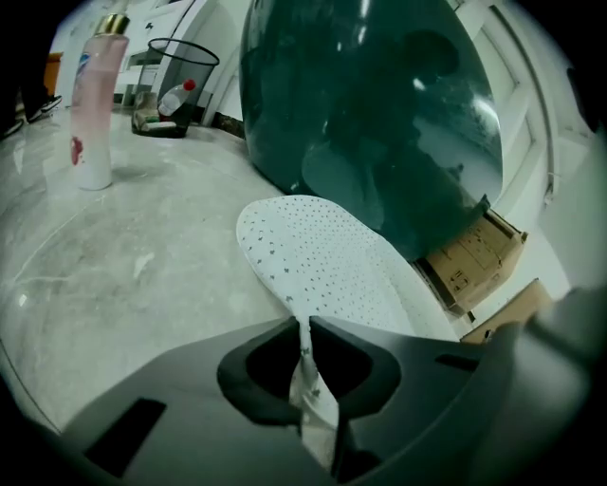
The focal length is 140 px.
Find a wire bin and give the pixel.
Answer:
(179,71)

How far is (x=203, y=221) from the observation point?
0.504 feet

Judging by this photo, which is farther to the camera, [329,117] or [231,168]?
[231,168]

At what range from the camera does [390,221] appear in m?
0.37

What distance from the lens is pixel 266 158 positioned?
316mm

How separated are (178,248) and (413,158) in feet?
1.41

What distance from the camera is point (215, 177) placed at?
24.0 cm

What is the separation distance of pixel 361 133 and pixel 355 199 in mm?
149

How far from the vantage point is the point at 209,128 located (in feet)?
1.78

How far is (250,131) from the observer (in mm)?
300

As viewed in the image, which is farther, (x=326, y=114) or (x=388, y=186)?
(x=388, y=186)

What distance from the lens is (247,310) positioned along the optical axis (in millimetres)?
114

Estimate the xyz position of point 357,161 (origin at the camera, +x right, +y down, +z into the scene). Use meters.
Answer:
(0.108, -0.170, 0.261)

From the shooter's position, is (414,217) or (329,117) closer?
(329,117)

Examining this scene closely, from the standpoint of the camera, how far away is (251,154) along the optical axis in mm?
347

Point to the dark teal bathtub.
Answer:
(380, 114)

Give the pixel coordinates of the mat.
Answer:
[305, 345]

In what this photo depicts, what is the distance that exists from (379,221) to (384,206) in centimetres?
5.1

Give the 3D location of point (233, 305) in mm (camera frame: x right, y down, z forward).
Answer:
(-61, 53, 112)

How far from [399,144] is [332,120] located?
144 mm
